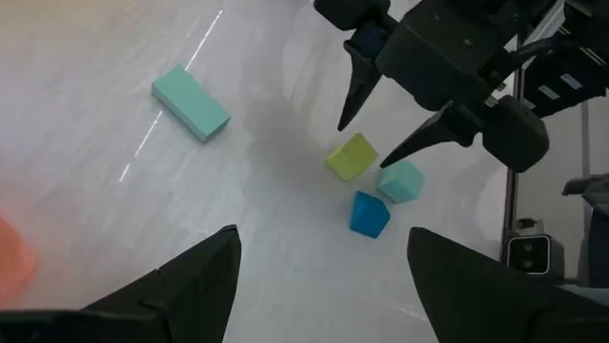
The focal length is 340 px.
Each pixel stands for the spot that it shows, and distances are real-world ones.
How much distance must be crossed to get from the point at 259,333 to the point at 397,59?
21.5 centimetres

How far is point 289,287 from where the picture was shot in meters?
0.275

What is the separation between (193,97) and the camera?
27.0cm

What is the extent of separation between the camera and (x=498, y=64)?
0.635 feet

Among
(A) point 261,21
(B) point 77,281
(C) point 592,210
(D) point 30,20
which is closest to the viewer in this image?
(B) point 77,281

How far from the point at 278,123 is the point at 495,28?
0.601 ft

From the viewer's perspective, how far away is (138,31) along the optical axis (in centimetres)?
28.4

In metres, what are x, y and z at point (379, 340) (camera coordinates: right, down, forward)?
(0.066, 0.149, 0.295)

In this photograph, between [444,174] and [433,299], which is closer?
[433,299]

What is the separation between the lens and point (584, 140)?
205.5cm

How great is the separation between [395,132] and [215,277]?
1.064 ft

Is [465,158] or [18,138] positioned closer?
[18,138]

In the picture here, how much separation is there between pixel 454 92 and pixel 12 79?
292 millimetres

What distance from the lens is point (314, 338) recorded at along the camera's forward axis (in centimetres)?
27.2

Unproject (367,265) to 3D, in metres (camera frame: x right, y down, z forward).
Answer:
(0.058, 0.087, 0.311)

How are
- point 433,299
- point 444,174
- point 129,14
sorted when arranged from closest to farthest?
point 433,299
point 129,14
point 444,174

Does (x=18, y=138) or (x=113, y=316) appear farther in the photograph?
(x=18, y=138)

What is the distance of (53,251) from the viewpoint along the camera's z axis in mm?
216

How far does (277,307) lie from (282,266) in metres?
0.032

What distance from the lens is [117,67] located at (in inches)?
10.57

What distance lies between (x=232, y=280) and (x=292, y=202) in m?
0.203

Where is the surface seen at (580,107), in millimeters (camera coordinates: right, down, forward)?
(1710, -396, 2146)

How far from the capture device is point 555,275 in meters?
0.337
